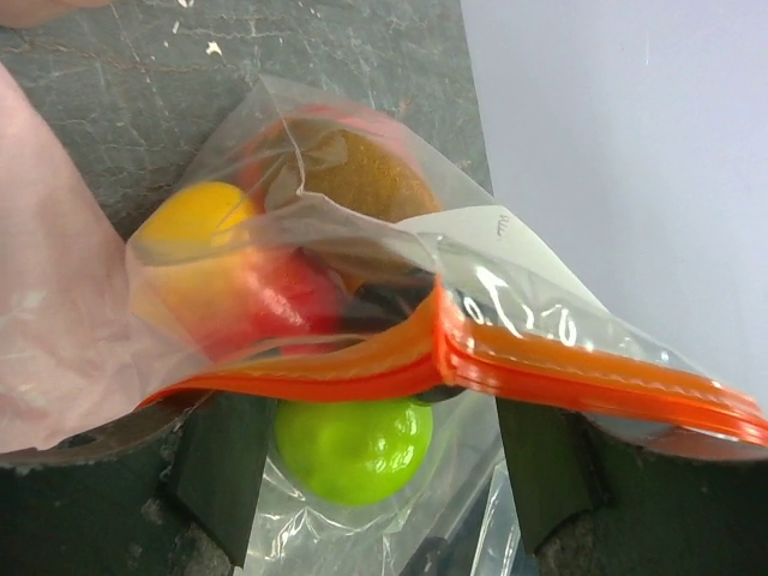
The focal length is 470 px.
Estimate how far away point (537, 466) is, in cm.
9.8
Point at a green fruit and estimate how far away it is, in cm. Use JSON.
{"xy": [353, 453], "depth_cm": 18.4}
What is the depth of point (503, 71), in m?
0.687
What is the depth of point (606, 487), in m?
0.068
